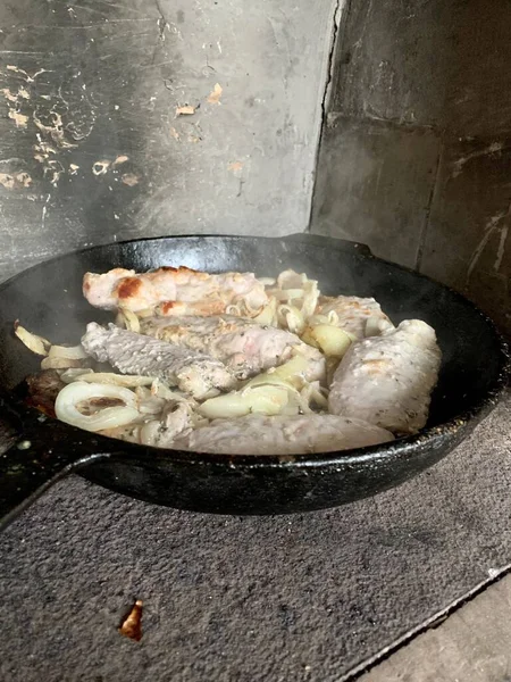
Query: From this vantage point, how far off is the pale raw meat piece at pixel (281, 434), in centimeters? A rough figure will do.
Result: around 40 centimeters
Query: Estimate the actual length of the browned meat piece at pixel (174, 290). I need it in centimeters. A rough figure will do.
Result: around 12 centimeters
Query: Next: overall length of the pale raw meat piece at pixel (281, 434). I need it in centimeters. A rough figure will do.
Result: around 10 centimeters
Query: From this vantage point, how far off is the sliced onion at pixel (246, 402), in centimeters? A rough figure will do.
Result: around 43 centimeters
